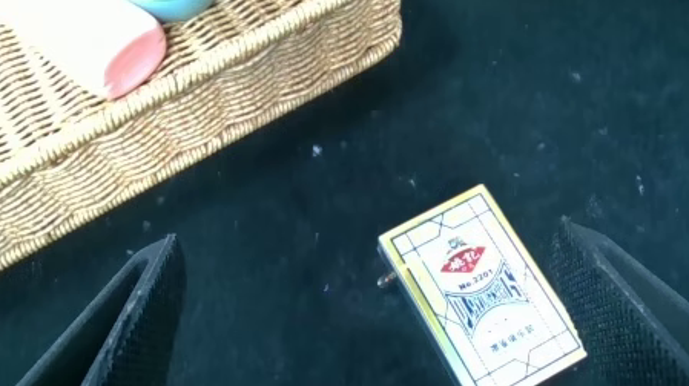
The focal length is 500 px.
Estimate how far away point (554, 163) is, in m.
0.274
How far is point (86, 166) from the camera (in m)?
0.234
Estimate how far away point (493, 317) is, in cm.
23.4
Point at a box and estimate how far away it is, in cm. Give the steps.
Position in the image: (482, 297)
Opposite edges: (427, 328), (535, 266)
Size in the image = √((535 - 427)² + (328 - 266)²) = 125 px
Actual size ≈ 6.1 cm
Distance from the camera = focal length · actual size / size in the image = 500 · 6.1 / 125 = 24.4 cm
